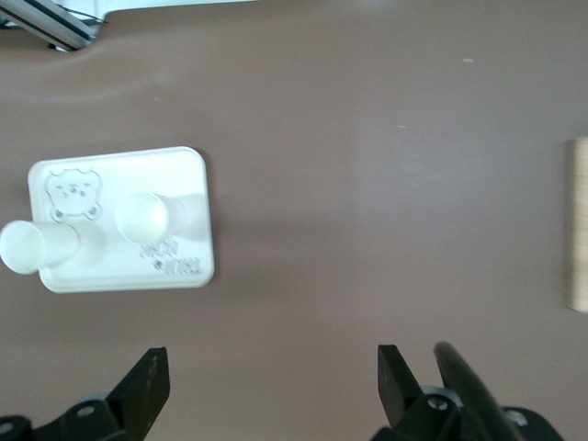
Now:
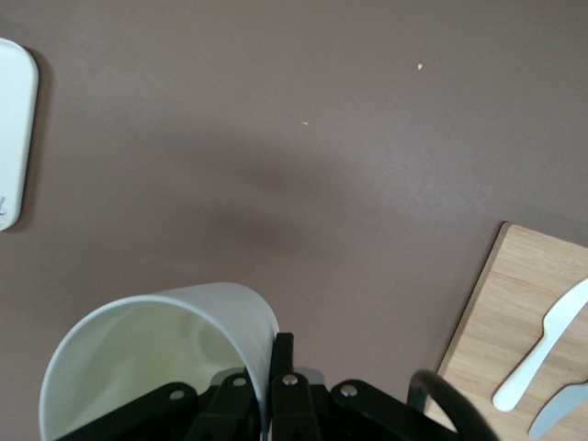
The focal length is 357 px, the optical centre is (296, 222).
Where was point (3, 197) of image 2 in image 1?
[198, 259]
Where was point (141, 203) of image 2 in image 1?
[302, 226]
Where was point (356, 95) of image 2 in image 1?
[430, 95]
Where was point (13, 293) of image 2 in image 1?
[223, 331]
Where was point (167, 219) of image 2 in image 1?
[325, 230]
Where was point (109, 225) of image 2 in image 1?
[283, 251]
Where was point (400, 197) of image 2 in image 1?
[488, 152]
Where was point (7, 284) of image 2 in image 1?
[217, 325]
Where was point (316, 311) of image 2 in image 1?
[459, 257]
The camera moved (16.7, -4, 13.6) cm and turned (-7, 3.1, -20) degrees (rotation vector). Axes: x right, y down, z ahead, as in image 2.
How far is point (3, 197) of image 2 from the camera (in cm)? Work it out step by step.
Same point in image 1: (198, 259)
Lens distortion: small
Without the rotation = (198, 259) rotated by (7, -3.1, 20) degrees = (178, 177)
Parallax in x = 178 − 3 = 175 px
Pixels from centre = 178 − 296 = -118 px
Depth = (focal length × move right − pixels from centre × move ahead) ÷ parallax = (357 × 16.7 − (-118) × 13.6) ÷ 175 = (5961.9 − (-1604.8)) ÷ 175 = 7566.7 ÷ 175 = 43.2 cm
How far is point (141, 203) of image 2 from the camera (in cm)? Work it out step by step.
Same point in image 1: (302, 226)
Lens distortion: small
Without the rotation = (302, 226) rotated by (7, -3.1, 20) degrees = (289, 182)
Parallax in x = 289 − 141 = 148 px
Pixels from centre = 289 − 296 = -7 px
Depth = (focal length × move right − pixels from centre × move ahead) ÷ parallax = (357 × 16.7 − (-7) × 13.6) ÷ 148 = (5961.9 − (-95.2)) ÷ 148 = 6057.1 ÷ 148 = 40.9 cm
